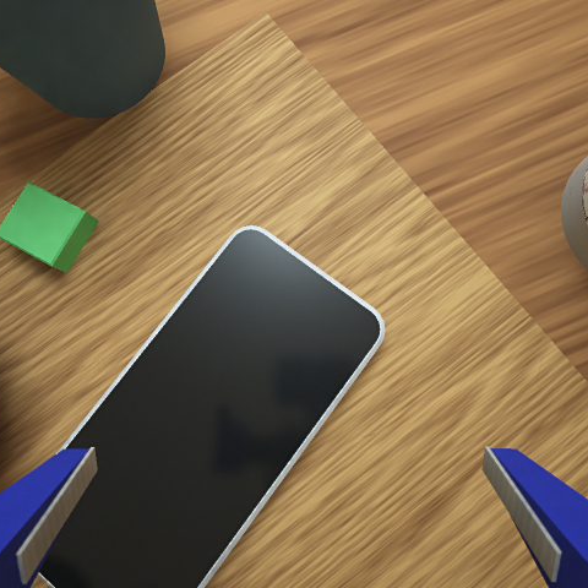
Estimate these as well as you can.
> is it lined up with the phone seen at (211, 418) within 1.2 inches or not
Nope.
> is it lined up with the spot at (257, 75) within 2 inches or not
Nope.
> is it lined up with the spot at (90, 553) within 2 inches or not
Nope.
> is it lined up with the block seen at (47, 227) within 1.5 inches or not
Nope.
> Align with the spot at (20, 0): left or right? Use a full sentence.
With the gripper as reference, the spot at (20, 0) sits to the left.
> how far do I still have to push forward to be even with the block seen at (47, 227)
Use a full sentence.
The forward offset of the block seen at (47, 227) from the gripper's fingertips along the gripper's pointing direction is 3.8 inches.
